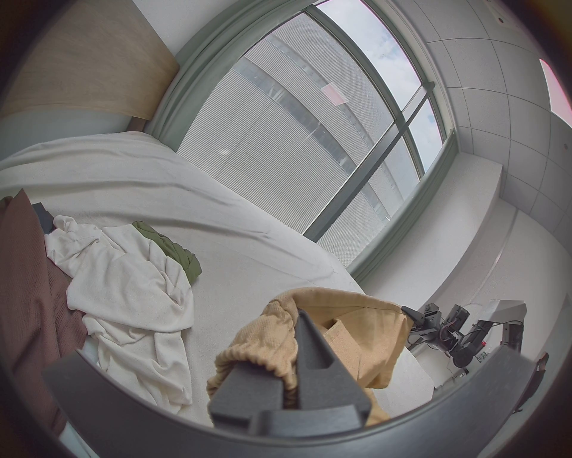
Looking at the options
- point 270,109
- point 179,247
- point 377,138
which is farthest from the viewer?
point 377,138

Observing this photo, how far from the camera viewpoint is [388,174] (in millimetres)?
1430

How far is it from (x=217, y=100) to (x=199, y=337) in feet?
4.18

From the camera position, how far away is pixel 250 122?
0.96 m

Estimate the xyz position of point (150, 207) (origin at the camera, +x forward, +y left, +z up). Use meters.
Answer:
(0.315, 0.348, 0.056)

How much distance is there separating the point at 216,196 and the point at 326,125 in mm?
1057

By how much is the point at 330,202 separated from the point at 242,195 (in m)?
0.83

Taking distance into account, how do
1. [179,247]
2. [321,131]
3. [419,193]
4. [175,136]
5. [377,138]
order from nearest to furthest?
[179,247] → [175,136] → [321,131] → [377,138] → [419,193]

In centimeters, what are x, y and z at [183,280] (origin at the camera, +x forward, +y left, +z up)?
(21.6, 16.8, -8.4)

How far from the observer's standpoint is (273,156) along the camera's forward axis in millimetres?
1123

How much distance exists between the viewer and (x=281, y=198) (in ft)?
4.26

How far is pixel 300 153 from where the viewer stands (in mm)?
1173

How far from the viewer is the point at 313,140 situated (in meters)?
1.15

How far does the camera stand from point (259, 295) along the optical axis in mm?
372

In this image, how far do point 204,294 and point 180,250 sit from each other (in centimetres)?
9.5

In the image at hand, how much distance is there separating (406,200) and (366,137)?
0.91 m

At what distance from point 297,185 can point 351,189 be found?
52.1 cm

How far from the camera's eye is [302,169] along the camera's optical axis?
4.075ft

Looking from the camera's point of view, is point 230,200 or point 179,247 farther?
point 230,200

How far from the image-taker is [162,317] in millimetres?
144

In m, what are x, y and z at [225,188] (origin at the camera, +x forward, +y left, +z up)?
(0.927, 0.383, 0.263)

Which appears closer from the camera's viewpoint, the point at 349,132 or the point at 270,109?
the point at 270,109

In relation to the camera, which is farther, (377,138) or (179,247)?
(377,138)
